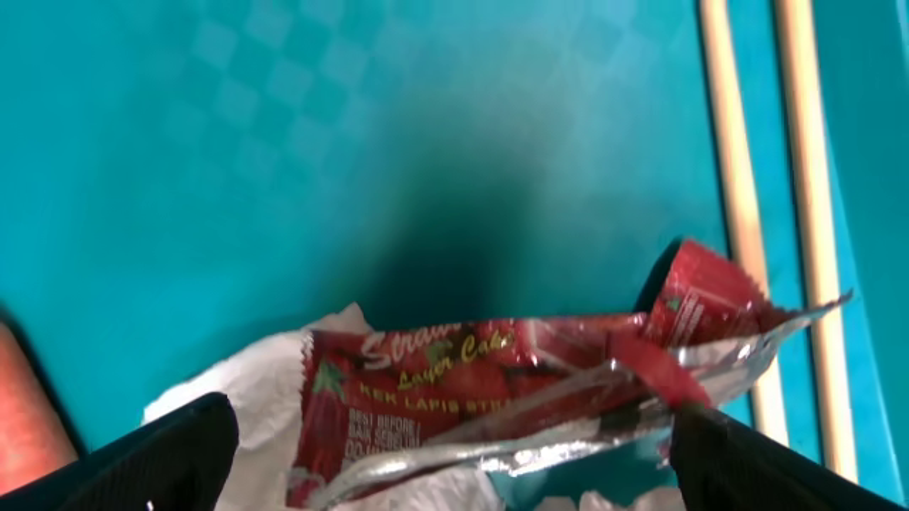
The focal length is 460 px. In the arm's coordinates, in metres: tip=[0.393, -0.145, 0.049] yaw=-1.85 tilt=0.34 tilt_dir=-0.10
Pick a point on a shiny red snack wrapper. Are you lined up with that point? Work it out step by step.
Shiny red snack wrapper: pixel (512, 385)
Where the gripper would land: (461, 354)
Error right in the picture: about 0.015 m
Error up in the picture: about -0.008 m
Picture right, in the arm's axes = (cos(yaw), sin(yaw)) = (cos(-1.85), sin(-1.85)) = (-0.276, -0.961)
Picture up, in the arm's axes = (-sin(yaw), cos(yaw)) = (0.961, -0.276)
Move = error right * picture right + error up * picture up = 0.015 * (-0.276, -0.961) + (-0.008) * (0.961, -0.276) = (-0.012, -0.012) m
Goal = tip + move = (0.393, -0.145) + (-0.012, -0.012) = (0.381, -0.157) m
Distance to move = sqrt((-0.012)^2 + (-0.012)^2) = 0.017 m
Lined up (within 0.02 m)? 0.017 < 0.02, so yes
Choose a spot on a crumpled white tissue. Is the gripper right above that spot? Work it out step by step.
Crumpled white tissue: pixel (242, 391)
Where the gripper would land: (461, 354)
Error right in the picture: about -0.065 m
Error up in the picture: about -0.011 m
Picture right, in the arm's axes = (cos(yaw), sin(yaw)) = (cos(-1.85), sin(-1.85)) = (-0.276, -0.961)
Picture up, in the arm's axes = (-sin(yaw), cos(yaw)) = (0.961, -0.276)
Move = error right * picture right + error up * picture up = -0.065 * (-0.276, -0.961) + (-0.011) * (0.961, -0.276) = (0.007, 0.066) m
Goal = tip + move = (0.393, -0.145) + (0.007, 0.066) = (0.400, -0.079) m
Distance to move = sqrt(0.007^2 + 0.066^2) = 0.066 m
Lined up (within 0.02 m)? 0.066 >= 0.02, so no
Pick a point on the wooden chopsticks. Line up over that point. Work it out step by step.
Wooden chopsticks: pixel (739, 185)
Where the gripper would land: (461, 354)
Error right in the picture: about 0.077 m
Error up in the picture: about 0.050 m
Picture right, in the arm's axes = (cos(yaw), sin(yaw)) = (cos(-1.85), sin(-1.85)) = (-0.276, -0.961)
Picture up, in the arm's axes = (-sin(yaw), cos(yaw)) = (0.961, -0.276)
Move = error right * picture right + error up * picture up = 0.077 * (-0.276, -0.961) + 0.050 * (0.961, -0.276) = (0.027, -0.088) m
Goal = tip + move = (0.393, -0.145) + (0.027, -0.088) = (0.420, -0.233) m
Distance to move = sqrt(0.027^2 + (-0.088)^2) = 0.092 m
Lined up before the move (within 0.02 m)? 0.092 >= 0.02, so no
